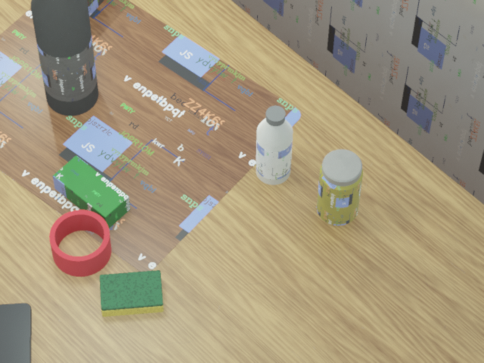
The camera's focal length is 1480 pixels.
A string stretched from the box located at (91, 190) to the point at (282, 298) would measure 0.35 metres.
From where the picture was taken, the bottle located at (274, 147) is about 2.30 metres away.
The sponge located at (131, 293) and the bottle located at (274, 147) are 0.32 metres apart.
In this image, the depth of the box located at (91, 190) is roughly 2.33 metres.
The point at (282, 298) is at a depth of 2.27 metres.
